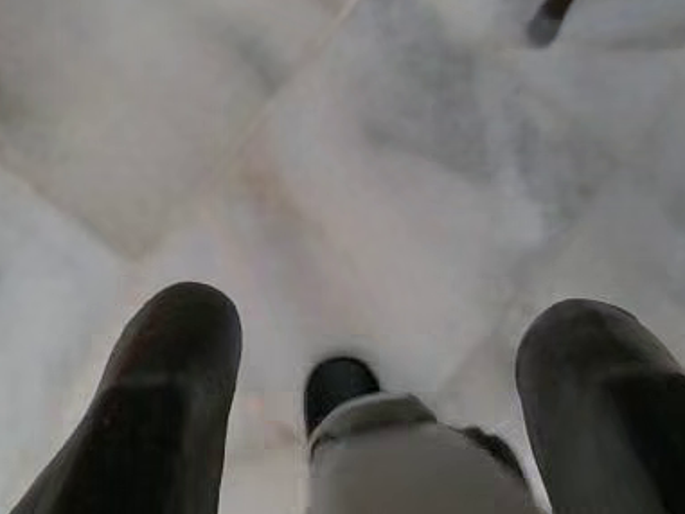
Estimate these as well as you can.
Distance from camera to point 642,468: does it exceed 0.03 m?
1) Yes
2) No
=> 1)
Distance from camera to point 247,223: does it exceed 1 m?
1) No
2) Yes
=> 1)
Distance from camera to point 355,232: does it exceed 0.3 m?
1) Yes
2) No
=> 1)
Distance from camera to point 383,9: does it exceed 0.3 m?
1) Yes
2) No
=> 1)
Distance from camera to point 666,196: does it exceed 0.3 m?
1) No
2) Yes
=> 2)
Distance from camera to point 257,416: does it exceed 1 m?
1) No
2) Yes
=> 1)
